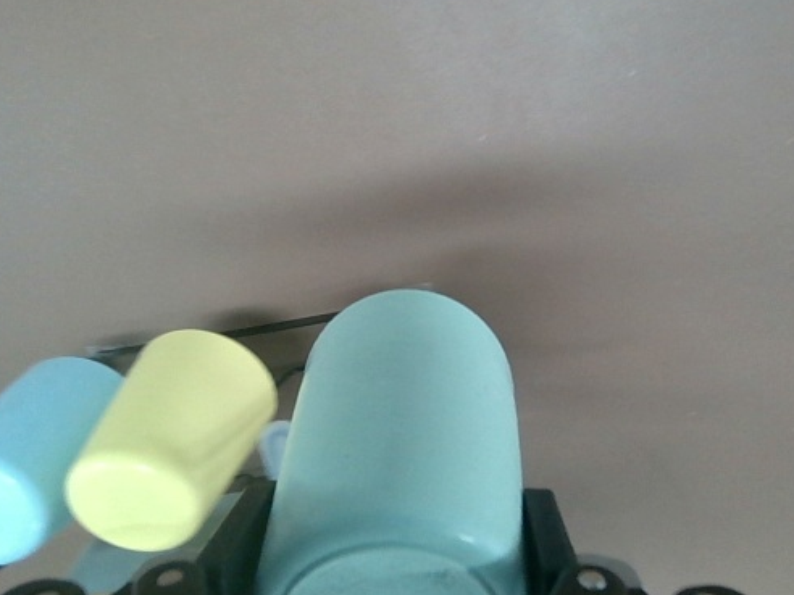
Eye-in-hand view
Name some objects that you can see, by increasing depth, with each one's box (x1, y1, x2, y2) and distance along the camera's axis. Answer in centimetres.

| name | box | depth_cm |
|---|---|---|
| yellow plastic cup | [66, 331, 278, 551] | 28.8 |
| light blue plastic cup | [258, 419, 290, 481] | 36.0 |

